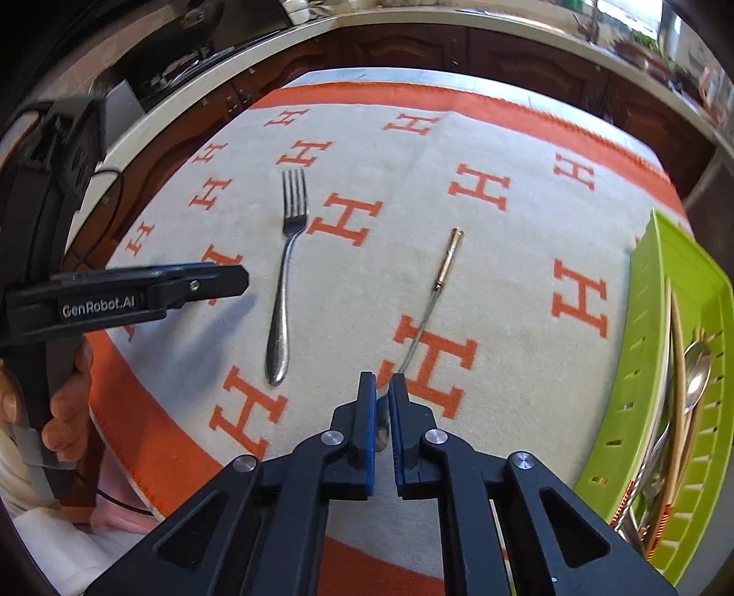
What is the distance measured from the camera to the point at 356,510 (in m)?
0.118

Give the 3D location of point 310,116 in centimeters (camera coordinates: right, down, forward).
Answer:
(-8.6, -24.8, 27.9)

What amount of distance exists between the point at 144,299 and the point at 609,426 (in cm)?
22.8

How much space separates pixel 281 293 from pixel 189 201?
19.9 centimetres

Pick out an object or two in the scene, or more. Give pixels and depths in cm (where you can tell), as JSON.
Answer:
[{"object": "gold-handled spoon", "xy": [437, 286], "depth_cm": 16.4}, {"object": "green slotted tray", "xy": [642, 348]}]

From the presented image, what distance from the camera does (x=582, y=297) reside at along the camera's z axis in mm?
150

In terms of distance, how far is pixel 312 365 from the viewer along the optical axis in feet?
0.501

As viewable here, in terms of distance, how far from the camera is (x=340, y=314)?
16.3cm

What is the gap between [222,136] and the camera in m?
0.302

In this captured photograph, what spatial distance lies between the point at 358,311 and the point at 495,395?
9.0 cm

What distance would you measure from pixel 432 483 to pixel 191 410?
6.36 inches

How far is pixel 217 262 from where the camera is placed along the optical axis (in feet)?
0.638

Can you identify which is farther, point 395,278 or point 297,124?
point 297,124

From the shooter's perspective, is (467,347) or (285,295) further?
(285,295)

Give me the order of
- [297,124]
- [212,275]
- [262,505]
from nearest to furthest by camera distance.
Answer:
[262,505] → [212,275] → [297,124]

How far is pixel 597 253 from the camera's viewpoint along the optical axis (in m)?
0.161

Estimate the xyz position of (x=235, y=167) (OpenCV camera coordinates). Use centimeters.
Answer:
(-16.0, -16.4, 25.2)

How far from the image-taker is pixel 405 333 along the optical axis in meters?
0.154
